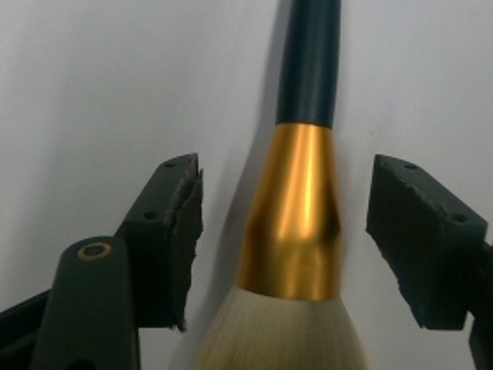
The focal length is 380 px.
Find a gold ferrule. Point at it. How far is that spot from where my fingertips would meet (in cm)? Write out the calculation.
Where the fingertips would meet: pixel (285, 185), depth ≈ 11.4 cm
Gold ferrule: pixel (292, 242), depth ≈ 10.0 cm
Ahead = object depth − fingertip depth = 10.0 − 11.4 = -1.4 cm
Right of the fingertips ≈ 0.1 cm
Down from the fingertips ≈ 1.4 cm
Total distance = √(ahead² + right² + down²) = √((-1.4)² + 0.1² + 1.4²) = 2.0 cm
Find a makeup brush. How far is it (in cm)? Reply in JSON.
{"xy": [281, 327], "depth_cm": 7.9}
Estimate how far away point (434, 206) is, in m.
0.071
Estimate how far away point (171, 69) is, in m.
0.125
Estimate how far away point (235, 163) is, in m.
0.124
